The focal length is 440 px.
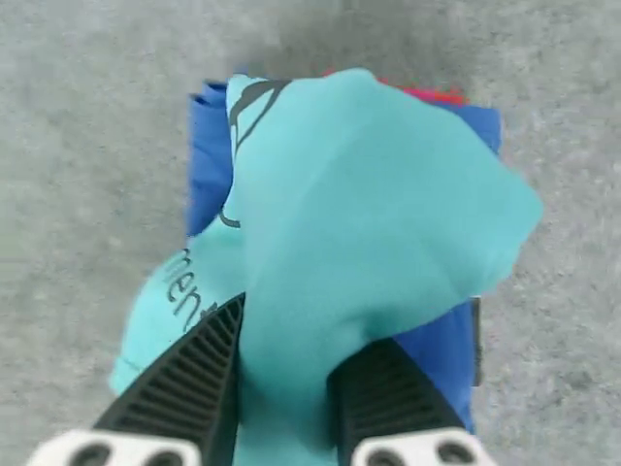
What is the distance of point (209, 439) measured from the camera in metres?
0.079

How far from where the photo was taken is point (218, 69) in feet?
0.868

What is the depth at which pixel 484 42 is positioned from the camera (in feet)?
0.856

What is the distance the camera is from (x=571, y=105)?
262 mm

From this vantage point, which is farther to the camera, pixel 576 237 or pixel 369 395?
pixel 576 237

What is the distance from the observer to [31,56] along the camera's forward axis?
0.877 ft

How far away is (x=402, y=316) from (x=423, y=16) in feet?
0.732

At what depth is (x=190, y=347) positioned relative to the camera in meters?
0.101

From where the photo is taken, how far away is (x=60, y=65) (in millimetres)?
267

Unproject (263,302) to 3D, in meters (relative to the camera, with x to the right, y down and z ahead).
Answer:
(-0.010, 0.017, 0.102)

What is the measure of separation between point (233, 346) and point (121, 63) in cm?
22.6

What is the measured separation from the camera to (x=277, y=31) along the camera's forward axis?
0.864ft

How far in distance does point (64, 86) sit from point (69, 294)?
126 millimetres

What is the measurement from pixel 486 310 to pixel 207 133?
0.631ft

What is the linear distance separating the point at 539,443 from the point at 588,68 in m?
0.229

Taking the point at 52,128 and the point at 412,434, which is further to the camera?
the point at 52,128

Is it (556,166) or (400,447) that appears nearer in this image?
(400,447)

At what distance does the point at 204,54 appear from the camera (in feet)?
0.868

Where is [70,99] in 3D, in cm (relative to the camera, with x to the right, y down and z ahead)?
(-14.3, -7.9, 26.7)

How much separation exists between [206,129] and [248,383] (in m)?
0.137

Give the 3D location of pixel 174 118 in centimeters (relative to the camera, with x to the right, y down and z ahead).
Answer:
(-8.0, -6.7, 26.6)
